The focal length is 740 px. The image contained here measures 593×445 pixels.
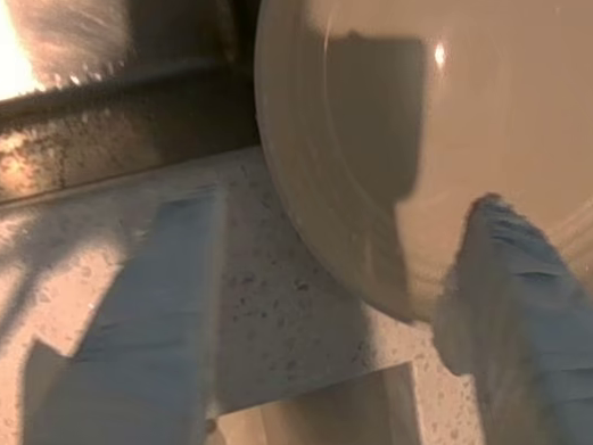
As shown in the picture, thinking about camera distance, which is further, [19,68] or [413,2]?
[19,68]

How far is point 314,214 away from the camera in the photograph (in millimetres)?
264

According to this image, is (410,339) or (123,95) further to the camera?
(123,95)

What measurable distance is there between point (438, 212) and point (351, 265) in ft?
0.15

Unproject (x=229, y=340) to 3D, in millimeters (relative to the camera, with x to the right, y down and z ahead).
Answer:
(-27, 46, 284)

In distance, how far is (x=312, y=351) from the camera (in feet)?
0.97

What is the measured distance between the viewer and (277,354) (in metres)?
0.29

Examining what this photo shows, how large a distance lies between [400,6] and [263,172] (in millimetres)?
77

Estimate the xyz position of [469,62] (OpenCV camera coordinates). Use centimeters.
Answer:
(6.5, -6.0, 28.3)

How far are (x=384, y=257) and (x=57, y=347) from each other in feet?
0.42

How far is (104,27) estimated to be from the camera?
17.38 inches

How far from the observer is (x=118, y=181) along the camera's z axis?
0.27 metres

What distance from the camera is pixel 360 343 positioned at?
0.30 meters

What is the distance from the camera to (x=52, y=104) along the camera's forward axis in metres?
0.44

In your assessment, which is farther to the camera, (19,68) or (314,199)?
(19,68)

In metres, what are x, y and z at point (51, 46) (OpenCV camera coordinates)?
(-0.147, -0.105, 0.437)

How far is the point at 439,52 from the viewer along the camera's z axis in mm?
279

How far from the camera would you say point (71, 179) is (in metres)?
0.27

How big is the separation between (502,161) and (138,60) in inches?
9.70

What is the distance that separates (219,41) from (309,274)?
0.22m

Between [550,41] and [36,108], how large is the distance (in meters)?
0.30
